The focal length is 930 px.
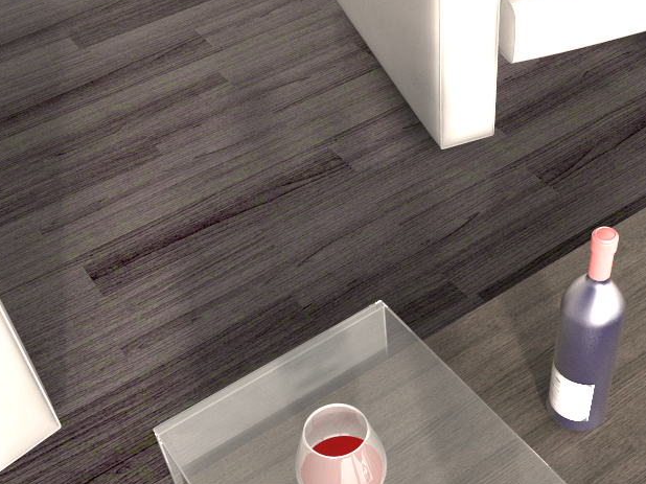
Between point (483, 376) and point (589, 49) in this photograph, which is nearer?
point (483, 376)

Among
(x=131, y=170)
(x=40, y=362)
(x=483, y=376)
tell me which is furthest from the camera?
(x=131, y=170)

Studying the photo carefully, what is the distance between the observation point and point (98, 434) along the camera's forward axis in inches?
69.1

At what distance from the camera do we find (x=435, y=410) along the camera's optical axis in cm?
129

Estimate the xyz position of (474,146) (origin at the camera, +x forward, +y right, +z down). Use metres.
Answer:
(2.27, 0.37, -0.23)

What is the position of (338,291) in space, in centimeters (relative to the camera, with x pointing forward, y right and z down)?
(196, 3, 10)

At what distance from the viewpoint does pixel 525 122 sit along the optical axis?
7.62 ft

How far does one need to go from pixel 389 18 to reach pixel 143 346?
3.27 ft

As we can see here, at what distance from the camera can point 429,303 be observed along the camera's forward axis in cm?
191

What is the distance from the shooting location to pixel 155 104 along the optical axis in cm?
252

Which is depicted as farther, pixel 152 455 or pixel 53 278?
pixel 53 278

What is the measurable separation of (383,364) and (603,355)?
320 millimetres

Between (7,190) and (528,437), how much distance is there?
58.7 inches

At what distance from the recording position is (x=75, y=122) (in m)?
2.49

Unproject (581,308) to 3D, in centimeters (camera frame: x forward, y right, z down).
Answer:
(119, 34, 9)

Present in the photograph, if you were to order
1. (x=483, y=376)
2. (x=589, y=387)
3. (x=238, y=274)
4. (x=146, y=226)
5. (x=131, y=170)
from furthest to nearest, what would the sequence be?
(x=131, y=170), (x=146, y=226), (x=238, y=274), (x=483, y=376), (x=589, y=387)

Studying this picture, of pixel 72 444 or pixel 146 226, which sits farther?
pixel 146 226

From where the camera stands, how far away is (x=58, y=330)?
1957mm

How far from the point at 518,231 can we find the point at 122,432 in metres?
0.94

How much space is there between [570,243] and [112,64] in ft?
4.66

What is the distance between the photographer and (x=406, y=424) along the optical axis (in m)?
1.28

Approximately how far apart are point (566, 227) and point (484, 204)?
0.19 m

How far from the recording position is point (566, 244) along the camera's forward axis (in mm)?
1999
